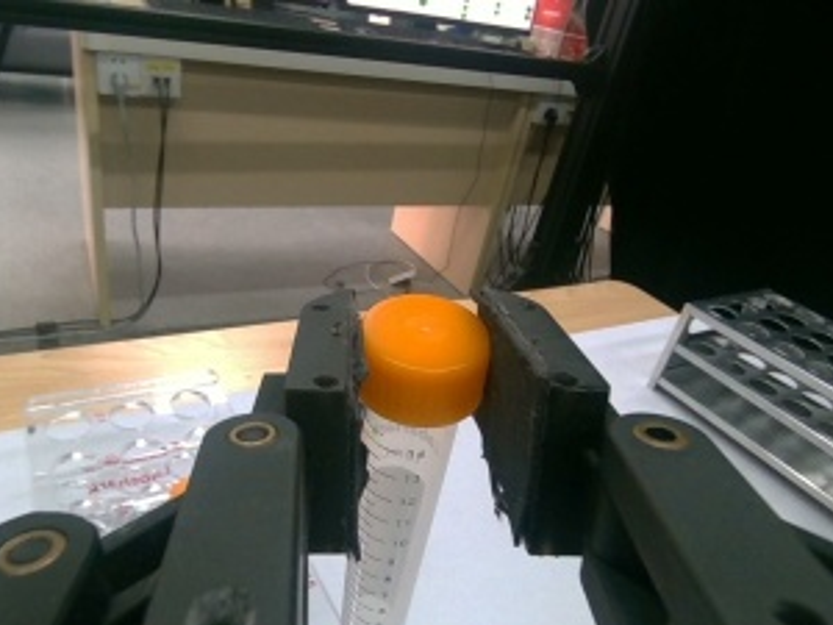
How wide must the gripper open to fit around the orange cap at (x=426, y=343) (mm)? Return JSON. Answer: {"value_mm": 20}
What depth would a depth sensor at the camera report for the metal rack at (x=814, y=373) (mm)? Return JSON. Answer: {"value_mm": 361}
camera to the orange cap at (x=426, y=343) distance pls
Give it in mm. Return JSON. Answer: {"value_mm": 99}
